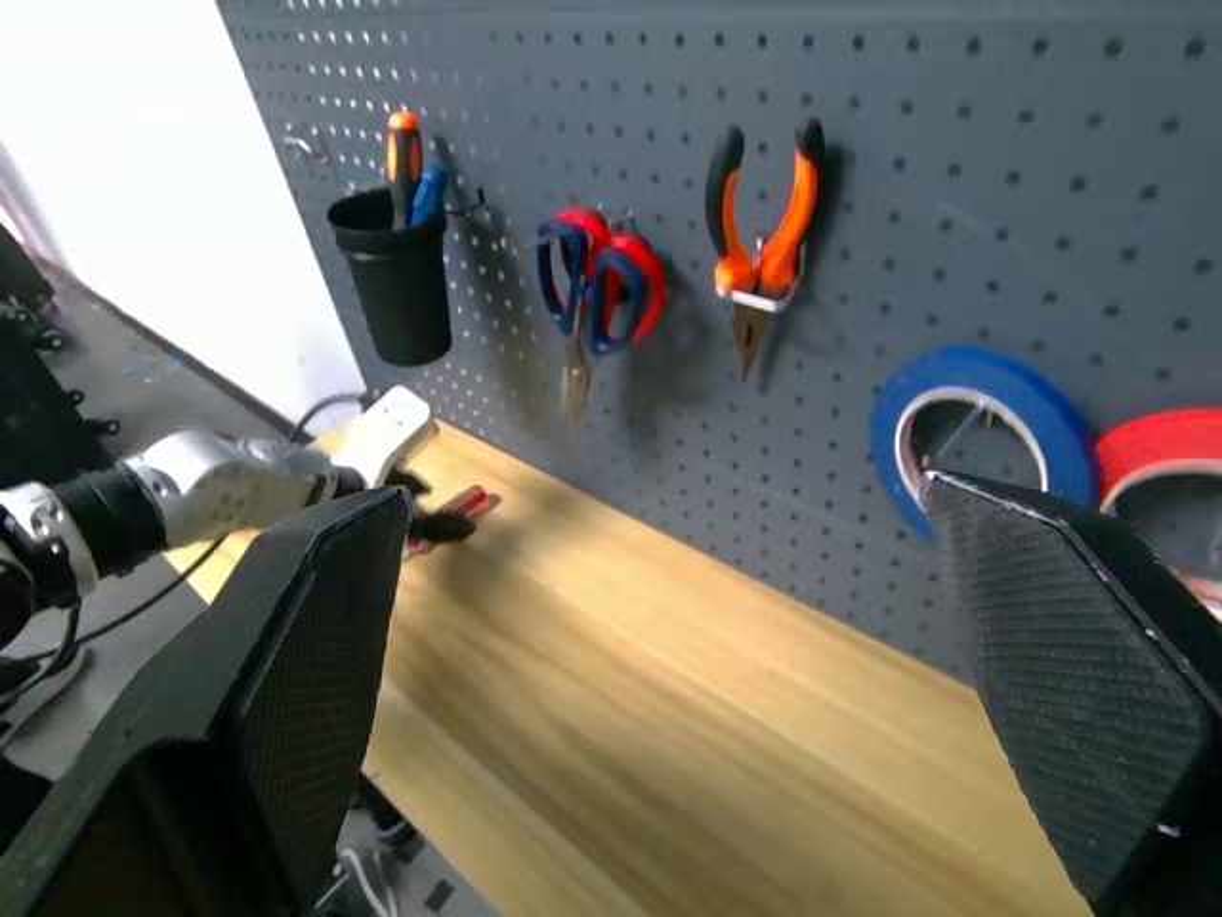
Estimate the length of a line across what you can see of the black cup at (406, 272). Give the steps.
Physical size ≈ 6.4 cm
Opposite edges: (357, 291), (442, 260)
Apparent size = √((442 − 357)² + (291 − 260)²) = 90 px
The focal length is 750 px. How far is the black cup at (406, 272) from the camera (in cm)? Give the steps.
Distance from the camera = focal length × physical size ÷ apparent size = 750 × 6.4 ÷ 90 = 53.3 cm
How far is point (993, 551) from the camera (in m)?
0.09
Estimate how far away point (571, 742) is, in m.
0.51
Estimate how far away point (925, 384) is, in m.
0.37
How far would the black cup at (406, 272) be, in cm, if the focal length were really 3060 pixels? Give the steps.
Distance from the camera = focal length × physical size ÷ apparent size = 3060 × 6.4 ÷ 90 = 217.6 cm
